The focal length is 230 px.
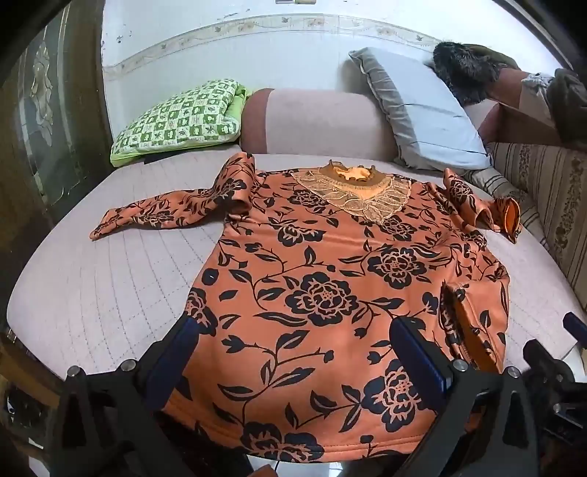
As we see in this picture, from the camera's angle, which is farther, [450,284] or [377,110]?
[377,110]

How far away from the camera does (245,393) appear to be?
6.58 inches

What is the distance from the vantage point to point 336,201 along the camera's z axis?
0.429 m

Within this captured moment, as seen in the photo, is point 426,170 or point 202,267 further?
point 426,170

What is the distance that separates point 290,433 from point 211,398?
75 mm

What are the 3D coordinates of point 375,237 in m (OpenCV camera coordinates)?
(0.132, -0.022, 0.347)

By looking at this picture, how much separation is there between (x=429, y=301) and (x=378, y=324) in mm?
71

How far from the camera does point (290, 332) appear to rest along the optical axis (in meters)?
0.214

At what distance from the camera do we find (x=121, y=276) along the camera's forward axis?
271 millimetres

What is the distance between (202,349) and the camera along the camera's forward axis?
7.52 inches

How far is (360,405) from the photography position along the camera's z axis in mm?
157

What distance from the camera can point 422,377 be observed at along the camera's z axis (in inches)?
2.75

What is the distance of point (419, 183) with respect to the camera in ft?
1.688

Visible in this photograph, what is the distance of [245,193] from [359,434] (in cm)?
34.7

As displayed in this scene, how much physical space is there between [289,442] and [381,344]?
127 mm

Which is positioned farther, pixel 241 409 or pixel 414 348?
pixel 241 409

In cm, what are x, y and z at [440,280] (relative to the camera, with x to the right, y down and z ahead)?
(18.4, 3.7, 23.9)

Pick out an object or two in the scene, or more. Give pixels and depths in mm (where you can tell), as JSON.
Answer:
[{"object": "green checked pillow", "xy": [180, 117], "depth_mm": 603}, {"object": "dark wooden panel", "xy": [40, 128]}, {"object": "pale quilted bed", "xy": [110, 294], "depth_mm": 245}, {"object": "pink bolster", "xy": [312, 121], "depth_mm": 670}, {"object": "grey-blue pillow", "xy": [426, 114], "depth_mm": 525}]
